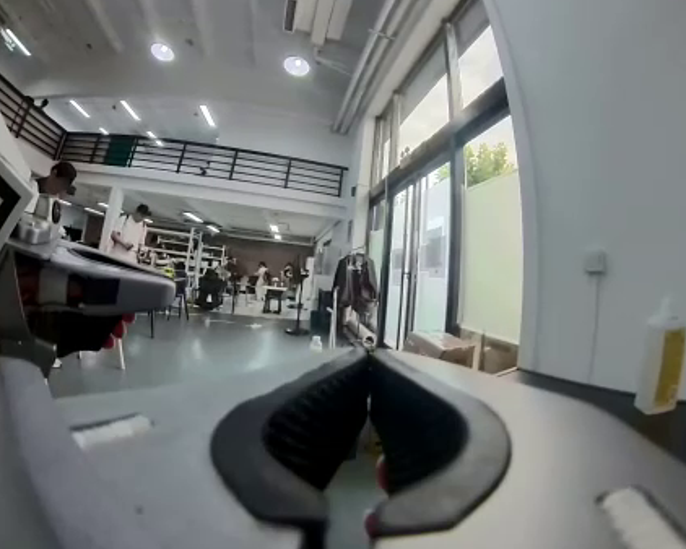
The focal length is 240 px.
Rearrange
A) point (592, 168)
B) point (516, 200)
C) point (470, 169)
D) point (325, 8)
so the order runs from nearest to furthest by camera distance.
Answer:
point (592, 168) < point (516, 200) < point (470, 169) < point (325, 8)

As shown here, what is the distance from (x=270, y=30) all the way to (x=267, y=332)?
527.6 centimetres

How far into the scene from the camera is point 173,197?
4508 mm

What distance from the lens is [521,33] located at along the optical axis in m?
0.838

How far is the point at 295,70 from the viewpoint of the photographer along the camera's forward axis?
368.7cm

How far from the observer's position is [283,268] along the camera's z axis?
630.9 cm

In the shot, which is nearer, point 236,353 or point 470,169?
point 470,169

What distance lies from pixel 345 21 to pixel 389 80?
4.082 feet

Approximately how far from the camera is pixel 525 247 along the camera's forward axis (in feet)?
3.363

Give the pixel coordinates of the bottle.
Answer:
(662,363)

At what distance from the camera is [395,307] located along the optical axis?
3.215 meters

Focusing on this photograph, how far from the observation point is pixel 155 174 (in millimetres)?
4178

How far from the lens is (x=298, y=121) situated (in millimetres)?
5082

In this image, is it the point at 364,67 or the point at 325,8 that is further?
the point at 364,67

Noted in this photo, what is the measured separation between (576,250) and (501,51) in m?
1.439

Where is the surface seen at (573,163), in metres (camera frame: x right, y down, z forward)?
(1.030, -0.463, 0.745)

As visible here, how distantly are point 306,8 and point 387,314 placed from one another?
4810 millimetres

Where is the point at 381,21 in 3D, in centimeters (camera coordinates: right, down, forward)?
(44.9, -352.8, 232.2)
